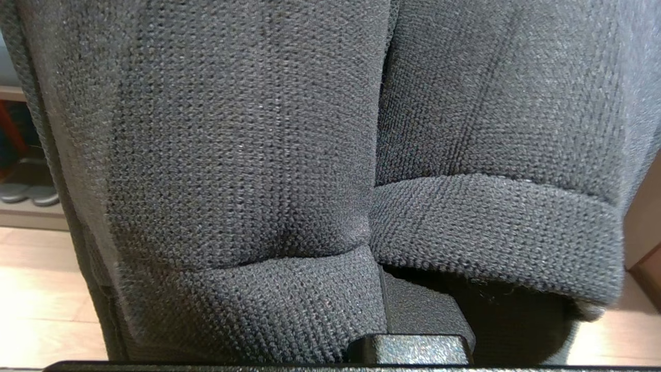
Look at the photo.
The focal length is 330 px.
Estimate the distance that separates the surface at <33, 180> and the surface at <68, 271>. In mm, please. Use a full sentence.
The surface at <33, 180> and the surface at <68, 271> are 295 mm apart.
I need to know: is the surface at <17, 210> nearer the camera than the surface at <29, 313> is? (Y/N)
N
I'm trying to figure out if the surface at <33, 180> or the surface at <74, 326> is closer to the camera. Which? Use a full sentence.
In the depth comparison of the surface at <33, 180> and the surface at <74, 326>, the closer one is the surface at <74, 326>.
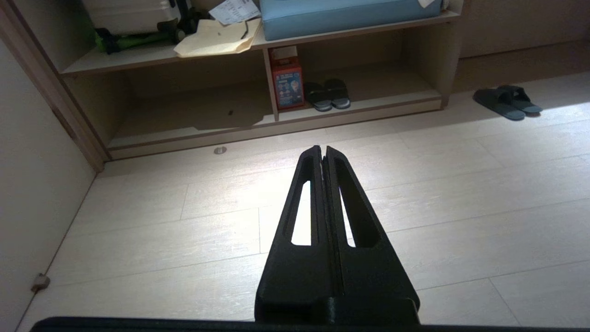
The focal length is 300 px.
Estimate the distance that separates the slippers at <507, 102> and the shoe shelf at <392, 94>. In mm, please. Use a full sentence.
The slippers at <507, 102> and the shoe shelf at <392, 94> are 531 mm apart.
I need to know: is the shoe shelf at <392, 94> nearer the camera than the surface at <530, 157> is? (Y/N)
N
I'm trying to figure out if the surface at <207, 207> or the slippers at <507, 102> is closer to the camera. Which? Use a full sentence.
In the depth comparison of the surface at <207, 207> and the slippers at <507, 102>, the closer one is the surface at <207, 207>.
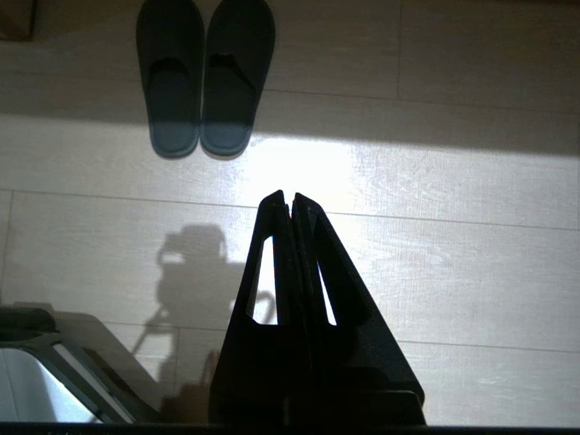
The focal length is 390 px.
Estimate the distance that separates the slippers at <206, 78> and the surface at <98, 193>. In mm, please. Use a full sentence.
The slippers at <206, 78> and the surface at <98, 193> are 252 mm apart.
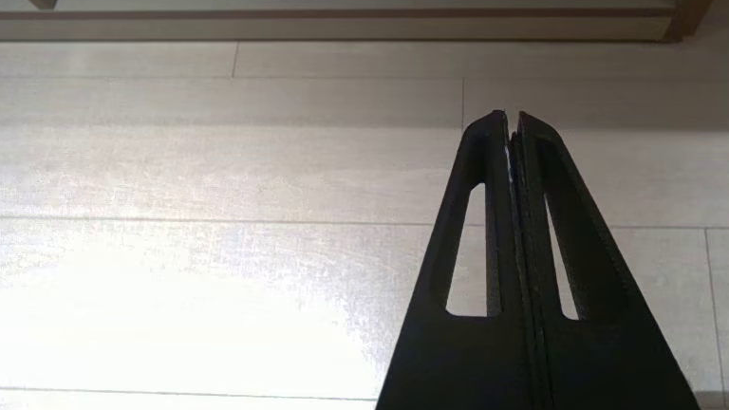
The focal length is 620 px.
Estimate the distance that separates the surface at <309, 205> and the surface at <224, 104>. In mm, please. Use a full sentence.
The surface at <309, 205> and the surface at <224, 104> are 185 mm apart.
